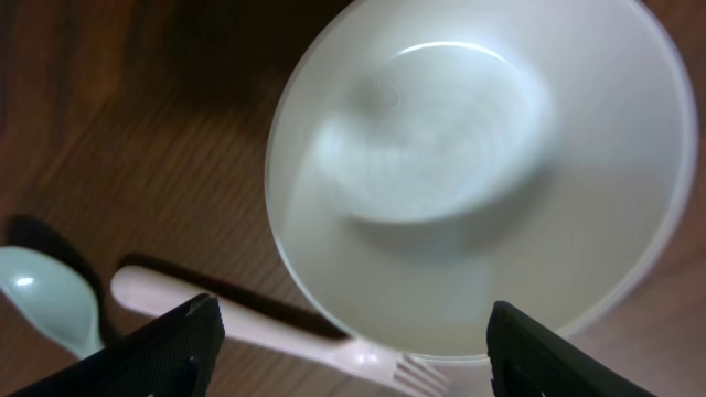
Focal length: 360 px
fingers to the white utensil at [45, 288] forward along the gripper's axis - 54 millimeters.
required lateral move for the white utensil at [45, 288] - Left.
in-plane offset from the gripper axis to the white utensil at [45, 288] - Left by 136 millimeters and down by 32 millimeters.
